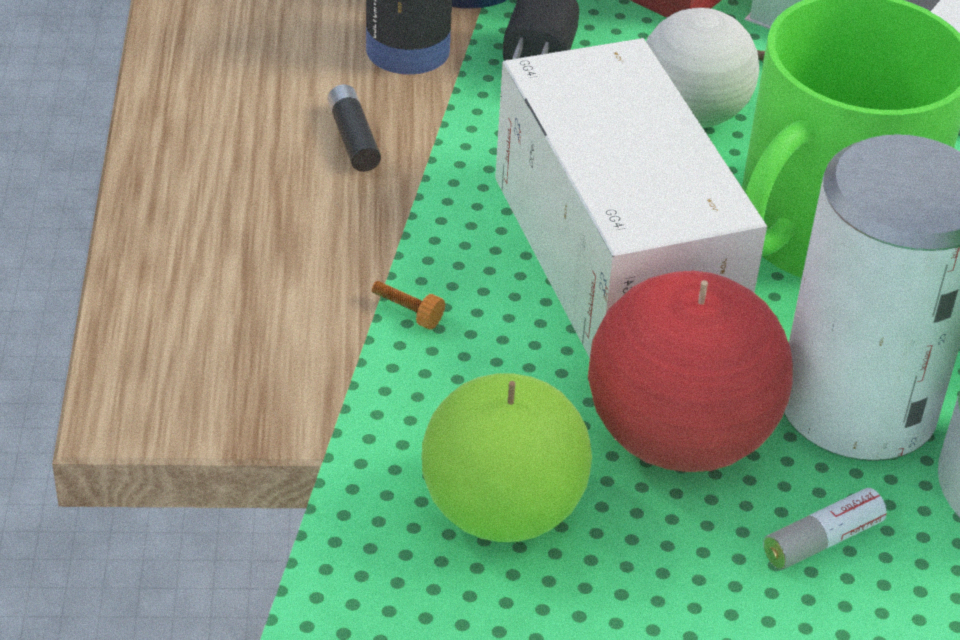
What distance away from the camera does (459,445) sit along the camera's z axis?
2.423ft

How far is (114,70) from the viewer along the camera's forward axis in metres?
2.483

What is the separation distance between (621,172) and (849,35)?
0.469ft

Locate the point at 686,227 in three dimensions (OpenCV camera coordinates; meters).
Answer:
(0.083, -0.037, 0.808)

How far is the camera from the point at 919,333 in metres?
0.759

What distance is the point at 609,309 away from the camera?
0.793 metres

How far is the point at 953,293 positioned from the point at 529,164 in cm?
20.9

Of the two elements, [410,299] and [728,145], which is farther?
[728,145]

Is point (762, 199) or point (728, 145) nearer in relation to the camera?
point (762, 199)

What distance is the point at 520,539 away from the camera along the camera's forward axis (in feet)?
2.479

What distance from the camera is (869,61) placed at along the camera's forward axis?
90.7 cm

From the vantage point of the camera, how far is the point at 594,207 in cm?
81.5

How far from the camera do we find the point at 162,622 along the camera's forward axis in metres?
1.869

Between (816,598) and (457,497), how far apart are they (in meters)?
0.143

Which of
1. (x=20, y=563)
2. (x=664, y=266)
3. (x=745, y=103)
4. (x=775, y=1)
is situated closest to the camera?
(x=664, y=266)

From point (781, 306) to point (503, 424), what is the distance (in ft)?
0.630

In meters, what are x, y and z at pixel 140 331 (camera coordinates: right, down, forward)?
(-0.144, 0.005, 0.849)

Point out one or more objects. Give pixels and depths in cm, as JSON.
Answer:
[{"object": "ball", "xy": [707, 62], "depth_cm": 92.7}, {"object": "bolt", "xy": [423, 308], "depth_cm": 84.9}]
